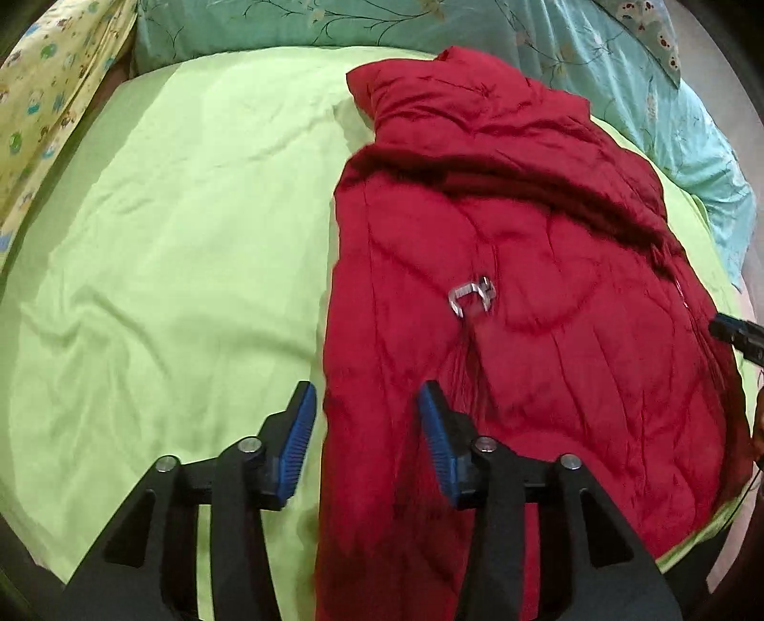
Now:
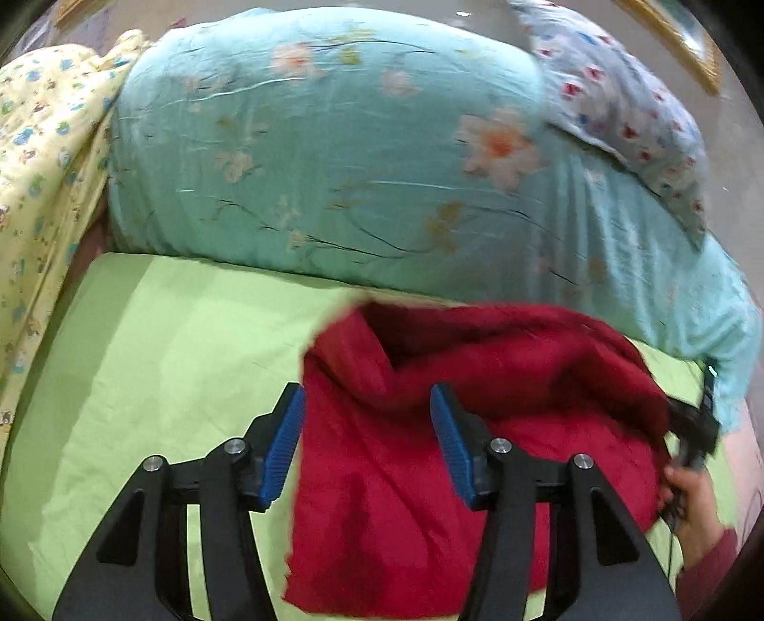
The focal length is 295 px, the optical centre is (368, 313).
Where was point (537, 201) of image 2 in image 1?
out of view
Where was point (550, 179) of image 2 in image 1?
out of view
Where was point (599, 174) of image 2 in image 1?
out of view
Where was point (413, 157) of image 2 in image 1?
out of view
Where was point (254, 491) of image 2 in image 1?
on the gripper
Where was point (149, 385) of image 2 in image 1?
[189, 110]
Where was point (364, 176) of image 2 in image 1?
out of view
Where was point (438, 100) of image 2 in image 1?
out of view
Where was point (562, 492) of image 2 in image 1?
on the gripper
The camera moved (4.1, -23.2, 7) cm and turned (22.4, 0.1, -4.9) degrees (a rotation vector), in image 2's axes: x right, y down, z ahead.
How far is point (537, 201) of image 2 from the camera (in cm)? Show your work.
Match in image 1: out of view, so can't triangulate
Estimated depth ~ 29.9 cm
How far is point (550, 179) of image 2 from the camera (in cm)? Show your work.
Match in image 1: out of view, so can't triangulate
Estimated depth ~ 28.0 cm
